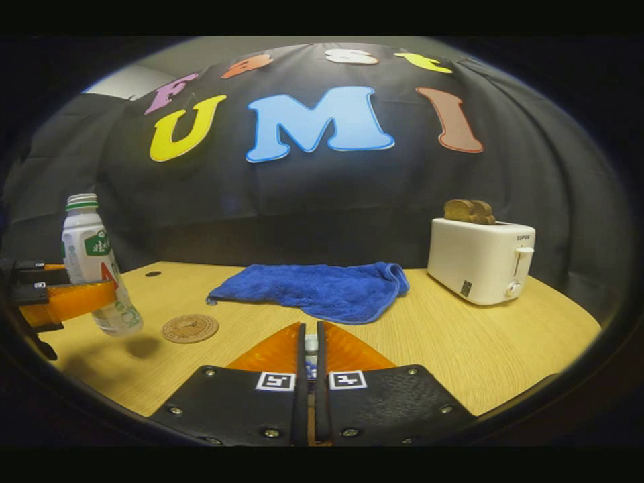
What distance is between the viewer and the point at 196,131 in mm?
611

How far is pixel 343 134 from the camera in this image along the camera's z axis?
486mm

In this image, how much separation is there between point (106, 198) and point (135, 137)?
0.375 meters

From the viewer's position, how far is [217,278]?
550 mm

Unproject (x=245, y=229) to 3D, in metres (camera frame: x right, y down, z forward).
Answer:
(-0.231, -0.045, 0.644)

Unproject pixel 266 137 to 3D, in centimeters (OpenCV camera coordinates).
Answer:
(-14.2, -33.7, 54.9)

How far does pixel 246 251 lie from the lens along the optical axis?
664mm

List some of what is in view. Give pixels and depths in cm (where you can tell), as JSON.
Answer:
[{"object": "blue towel", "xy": [316, 292], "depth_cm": 40.2}, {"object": "toaster", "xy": [479, 261], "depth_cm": 26.0}, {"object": "teapot lid", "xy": [309, 345], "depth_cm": 10.9}, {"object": "coaster", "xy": [190, 329], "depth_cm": 26.1}, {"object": "table", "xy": [471, 355]}]

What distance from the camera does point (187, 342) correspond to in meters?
0.221

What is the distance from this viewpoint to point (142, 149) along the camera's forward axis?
0.683 metres

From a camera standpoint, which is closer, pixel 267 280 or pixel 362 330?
pixel 362 330

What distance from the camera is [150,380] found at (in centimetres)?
13.0

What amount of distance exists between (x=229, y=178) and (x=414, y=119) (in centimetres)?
55.8

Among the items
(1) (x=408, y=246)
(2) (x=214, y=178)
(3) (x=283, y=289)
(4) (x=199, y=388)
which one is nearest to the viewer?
(4) (x=199, y=388)

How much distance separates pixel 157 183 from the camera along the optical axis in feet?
2.301

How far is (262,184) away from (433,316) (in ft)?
1.787

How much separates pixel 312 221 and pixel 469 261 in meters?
0.395

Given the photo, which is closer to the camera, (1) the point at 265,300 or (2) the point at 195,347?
(2) the point at 195,347
